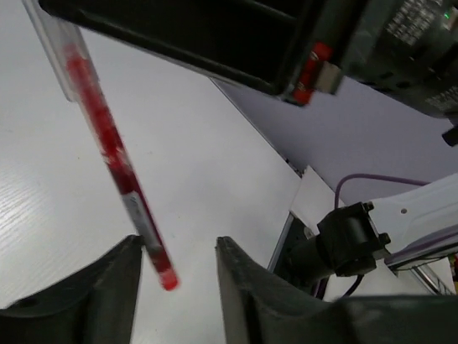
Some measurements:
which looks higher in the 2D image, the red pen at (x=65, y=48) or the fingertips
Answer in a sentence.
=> In the 2D image, the red pen at (x=65, y=48) appears higher than the fingertips.
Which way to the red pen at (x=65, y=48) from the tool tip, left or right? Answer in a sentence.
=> To reach the red pen at (x=65, y=48), the hand has to go left.
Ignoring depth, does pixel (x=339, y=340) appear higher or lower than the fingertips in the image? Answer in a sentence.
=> Pixel (x=339, y=340) is lower in the image.
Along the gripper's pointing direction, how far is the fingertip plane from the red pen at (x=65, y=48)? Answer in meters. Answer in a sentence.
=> Measured along the approach axis, the fingertips are short of the red pen at (x=65, y=48) by 0.027 meters.
